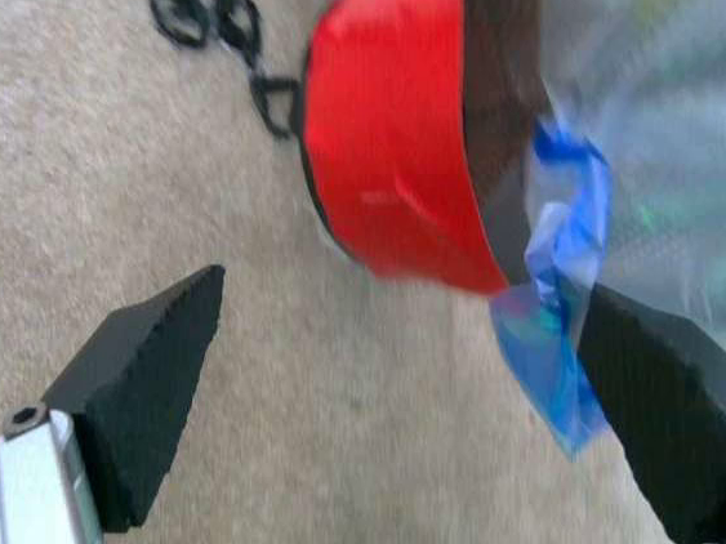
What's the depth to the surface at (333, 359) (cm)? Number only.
42.6
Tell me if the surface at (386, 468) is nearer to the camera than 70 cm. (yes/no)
Yes.
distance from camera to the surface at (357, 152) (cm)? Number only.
24.5
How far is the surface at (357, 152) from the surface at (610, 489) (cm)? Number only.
55.1
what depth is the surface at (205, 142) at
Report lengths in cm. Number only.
40.8
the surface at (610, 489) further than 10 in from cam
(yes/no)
Yes.
